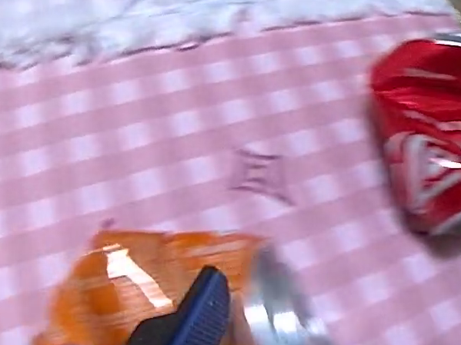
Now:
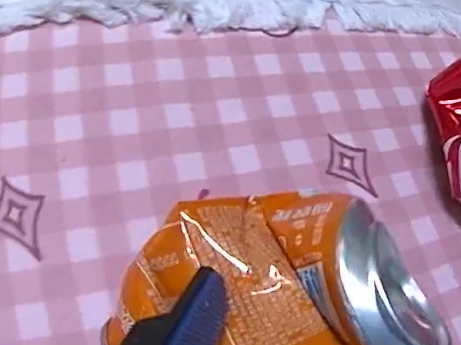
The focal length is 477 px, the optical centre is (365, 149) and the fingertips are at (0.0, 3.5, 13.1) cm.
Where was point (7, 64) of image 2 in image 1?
out of view
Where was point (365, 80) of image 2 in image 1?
[282, 80]
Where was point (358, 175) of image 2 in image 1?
[269, 184]
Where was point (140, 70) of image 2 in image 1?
[49, 108]
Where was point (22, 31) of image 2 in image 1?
out of view
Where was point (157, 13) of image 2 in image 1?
[64, 48]
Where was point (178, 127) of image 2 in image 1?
[85, 160]
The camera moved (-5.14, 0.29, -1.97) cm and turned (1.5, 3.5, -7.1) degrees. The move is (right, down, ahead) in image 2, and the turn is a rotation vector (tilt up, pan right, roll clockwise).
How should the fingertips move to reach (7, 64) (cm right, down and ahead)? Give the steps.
Match in image 1: out of view, so can't triangulate
Depth by eye ≈ 16.0 cm
Right of the camera ≈ -15.4 cm
Down from the camera ≈ -3.7 cm
From the fingertips = (right, down, depth) - fingertips = (-15.4, -3.7, 16.0) - (0.0, 3.5, 13.1) = (-15.4, -7.2, 2.9) cm
Between the fingers? no
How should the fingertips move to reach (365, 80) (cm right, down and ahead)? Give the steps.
Match in image 1: (282, 80)
Lens distortion: small
Corrected for the turn = (282, 80) rotated by (-1.5, -3.5, 7.1) degrees = (261, 80)
Shift in x = 261 - 365 = -104 px
Pixels from centre = 261 - 365 = -104 px
Depth = (focal length × move right - pixels from centre × move ahead) / shift = (477 × (-5.14) - (-104) × (-1.97)) / (-104) = (-2451.78 - 204.88) / (-104) = -2656.66 / (-104) = 25.5 cm
Right of the camera = (x - centre x) × depth / focal length = (365 - 365) × 25.5 / 477 = 0.0 cm
Down from the camera = (y - centre y) × depth / focal length = (80 - 149) × 25.5 / 477 = -3.7 cm
From the fingertips = (right, down, depth) - fingertips = (0.0, -3.7, 25.5) - (0.0, 3.5, 13.1) = (0.0, -7.2, 12.4) cm
Between the fingers? no
